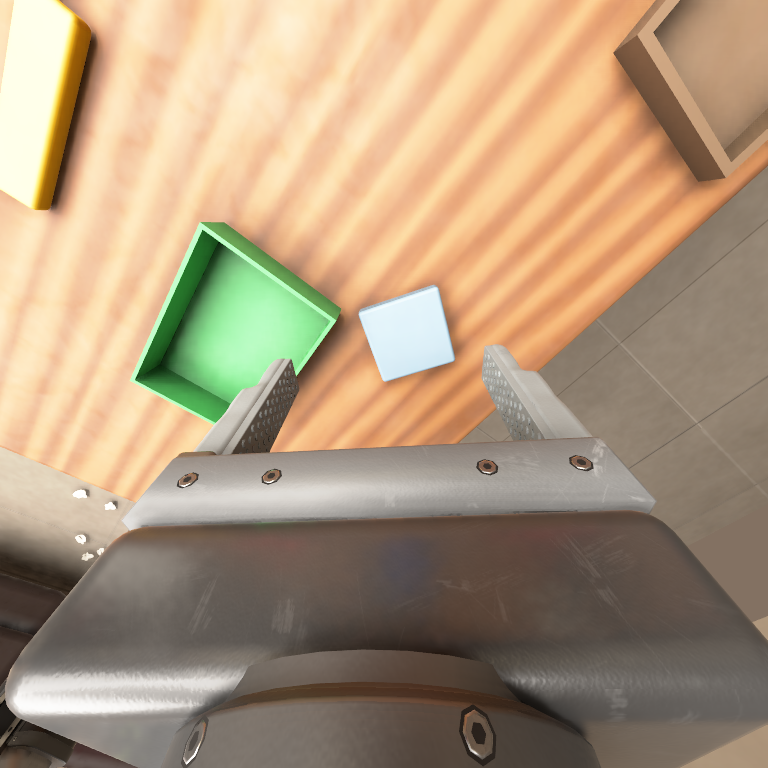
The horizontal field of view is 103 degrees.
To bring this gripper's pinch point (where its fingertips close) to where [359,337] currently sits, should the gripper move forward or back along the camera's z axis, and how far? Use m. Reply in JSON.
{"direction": "forward", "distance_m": 0.108}

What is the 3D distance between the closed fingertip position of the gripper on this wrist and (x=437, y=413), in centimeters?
16.0

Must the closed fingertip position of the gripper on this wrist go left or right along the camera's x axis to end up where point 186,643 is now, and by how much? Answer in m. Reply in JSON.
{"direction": "left", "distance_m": 0.031}

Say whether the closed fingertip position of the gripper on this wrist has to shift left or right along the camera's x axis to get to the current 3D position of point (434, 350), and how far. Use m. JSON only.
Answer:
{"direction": "right", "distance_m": 0.042}

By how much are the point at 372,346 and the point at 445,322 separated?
0.211 feet

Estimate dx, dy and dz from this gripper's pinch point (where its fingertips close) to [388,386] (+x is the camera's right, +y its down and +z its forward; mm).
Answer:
(2, 11, 131)

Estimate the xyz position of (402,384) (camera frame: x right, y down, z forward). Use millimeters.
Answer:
(18, 0, 294)

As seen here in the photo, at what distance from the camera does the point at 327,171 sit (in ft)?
0.702

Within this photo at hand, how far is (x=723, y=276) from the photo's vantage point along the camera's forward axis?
103.9 centimetres

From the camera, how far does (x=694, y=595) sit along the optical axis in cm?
4.5

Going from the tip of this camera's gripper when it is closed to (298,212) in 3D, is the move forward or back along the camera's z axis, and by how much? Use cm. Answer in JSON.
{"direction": "forward", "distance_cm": 6.2}

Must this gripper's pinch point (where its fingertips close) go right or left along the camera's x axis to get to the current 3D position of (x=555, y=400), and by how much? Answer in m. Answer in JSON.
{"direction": "right", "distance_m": 0.060}

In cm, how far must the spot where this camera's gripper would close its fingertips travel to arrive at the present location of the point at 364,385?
13.2

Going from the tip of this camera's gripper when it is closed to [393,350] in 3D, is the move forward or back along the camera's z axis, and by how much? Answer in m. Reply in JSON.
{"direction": "forward", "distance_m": 0.099}

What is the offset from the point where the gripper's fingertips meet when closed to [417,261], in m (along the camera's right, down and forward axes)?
(0.025, -0.089, 0.078)

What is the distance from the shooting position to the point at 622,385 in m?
1.234

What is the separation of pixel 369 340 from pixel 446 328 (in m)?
0.065

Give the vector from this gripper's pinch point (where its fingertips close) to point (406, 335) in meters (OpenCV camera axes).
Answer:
(0.017, -0.032, 0.092)

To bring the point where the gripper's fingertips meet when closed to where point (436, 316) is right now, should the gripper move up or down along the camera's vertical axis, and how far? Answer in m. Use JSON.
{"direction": "up", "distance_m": 0.047}

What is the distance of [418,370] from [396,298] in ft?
0.216
